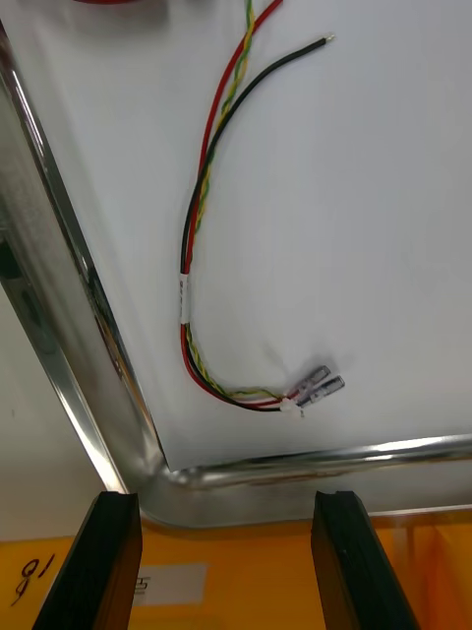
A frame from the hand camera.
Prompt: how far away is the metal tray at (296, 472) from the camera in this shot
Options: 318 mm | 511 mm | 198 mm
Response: 198 mm

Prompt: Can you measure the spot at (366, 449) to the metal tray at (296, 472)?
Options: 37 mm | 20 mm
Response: 37 mm

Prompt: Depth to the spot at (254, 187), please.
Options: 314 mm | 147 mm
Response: 147 mm

